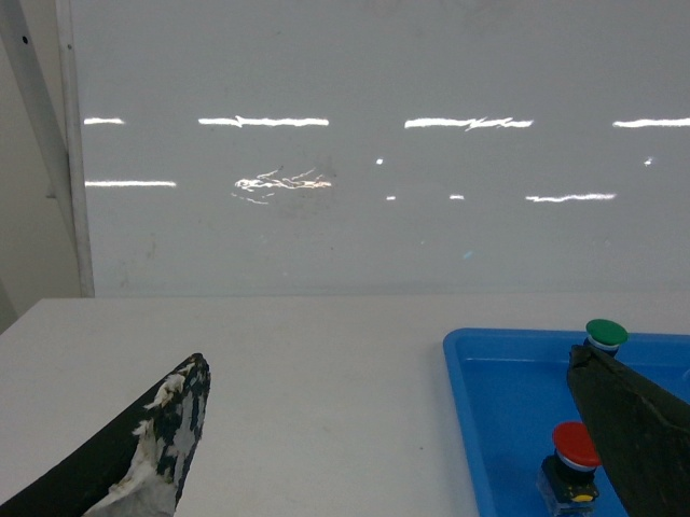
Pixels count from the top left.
### In the wrist cam, what up/down offset separates the end effector's pointing axis from the red-capped button at x=575, y=461? Round it. Write numbers in words.
Twenty-one centimetres down.

### How far off is the green-capped button at x=606, y=332 from the hand's fingertips? Round it. Write numbers in words.
Forty-two centimetres.

### How much reach is still needed along the approach axis to get level with the red-capped button at x=575, y=461? Round it. Write numbers in words.
Twelve centimetres.

### teleop check: sideways distance from claw to the red-capped button at x=575, y=461? Round it. Write numbers in words.
Fifteen centimetres right.

